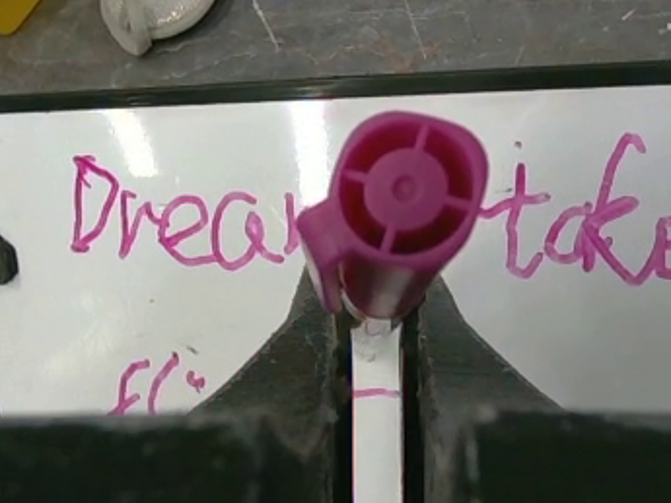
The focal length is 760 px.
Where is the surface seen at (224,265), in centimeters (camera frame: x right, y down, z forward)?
(-3.2, 0.4, 23.0)

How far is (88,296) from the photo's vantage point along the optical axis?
0.254 metres

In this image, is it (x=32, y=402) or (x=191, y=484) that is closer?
(x=191, y=484)

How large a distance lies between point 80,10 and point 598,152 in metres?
0.424

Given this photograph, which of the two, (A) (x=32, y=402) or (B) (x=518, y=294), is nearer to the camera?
(B) (x=518, y=294)

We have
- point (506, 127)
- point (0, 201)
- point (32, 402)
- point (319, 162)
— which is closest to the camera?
point (506, 127)

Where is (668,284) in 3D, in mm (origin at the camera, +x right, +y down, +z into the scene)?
(81, 8, 182)

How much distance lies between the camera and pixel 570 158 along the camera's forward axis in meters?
0.182

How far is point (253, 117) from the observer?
21.3 centimetres

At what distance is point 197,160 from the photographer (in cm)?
22.3

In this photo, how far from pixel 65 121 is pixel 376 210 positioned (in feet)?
0.639

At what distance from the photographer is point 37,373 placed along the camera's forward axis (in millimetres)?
273

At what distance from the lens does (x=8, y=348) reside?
274 millimetres

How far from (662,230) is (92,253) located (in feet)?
0.560

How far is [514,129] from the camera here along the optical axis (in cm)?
18.6

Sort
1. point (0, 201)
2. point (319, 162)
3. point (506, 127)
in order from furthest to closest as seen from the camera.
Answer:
1. point (0, 201)
2. point (319, 162)
3. point (506, 127)

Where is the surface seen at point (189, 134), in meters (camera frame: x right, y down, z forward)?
(-0.042, -0.034, 0.222)

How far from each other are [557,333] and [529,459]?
167 mm

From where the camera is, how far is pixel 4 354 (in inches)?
10.87

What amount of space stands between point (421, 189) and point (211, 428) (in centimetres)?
3.2

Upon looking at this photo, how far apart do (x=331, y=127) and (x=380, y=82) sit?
0.061 ft

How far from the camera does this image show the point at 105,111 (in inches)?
9.09

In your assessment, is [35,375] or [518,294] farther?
[35,375]
